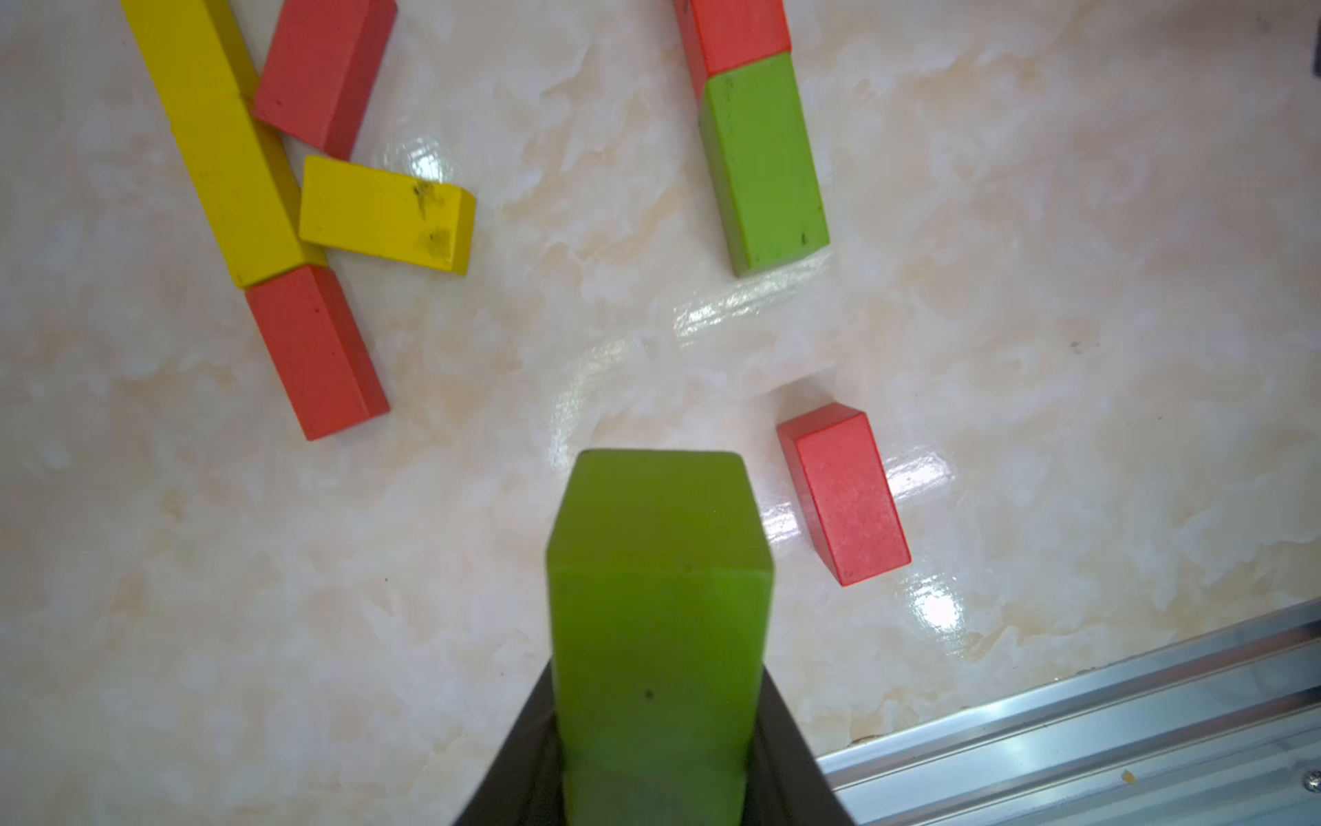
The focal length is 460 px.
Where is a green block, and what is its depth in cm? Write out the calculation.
Pixel: (658, 555)
Edges: (552, 638), (764, 638)
Size in the image = 764 - 552 = 212 px
True size ≈ 3.0 cm
Depth = focal length * true size / size in the image = 460 * 3.0 / 212 = 6.5 cm
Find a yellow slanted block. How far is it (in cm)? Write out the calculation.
Pixel: (378, 213)
Edges: (303, 197), (472, 232)
Size in the image = sqrt((472 - 303)^2 + (232 - 197)^2) = 173 px
True size ≈ 6.3 cm
Depth = focal length * true size / size in the image = 460 * 6.3 / 173 = 16.8 cm
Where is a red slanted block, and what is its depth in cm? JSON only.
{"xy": [327, 47], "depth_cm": 16.9}
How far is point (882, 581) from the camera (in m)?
0.206
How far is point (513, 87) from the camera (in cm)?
18.2
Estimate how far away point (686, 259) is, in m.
0.189
